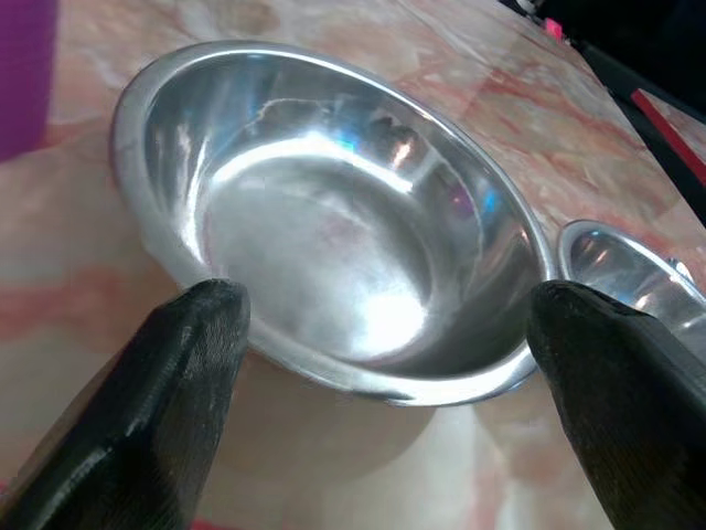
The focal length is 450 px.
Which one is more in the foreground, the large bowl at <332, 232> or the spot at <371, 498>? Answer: the spot at <371, 498>
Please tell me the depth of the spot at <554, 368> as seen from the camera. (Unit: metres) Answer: around 0.091 metres
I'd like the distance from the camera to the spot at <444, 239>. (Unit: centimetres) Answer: around 22.0 centimetres
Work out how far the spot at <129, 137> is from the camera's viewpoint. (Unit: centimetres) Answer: around 12.7 centimetres
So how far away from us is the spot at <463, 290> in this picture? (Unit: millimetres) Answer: around 204 millimetres
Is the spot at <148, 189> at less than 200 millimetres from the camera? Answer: yes
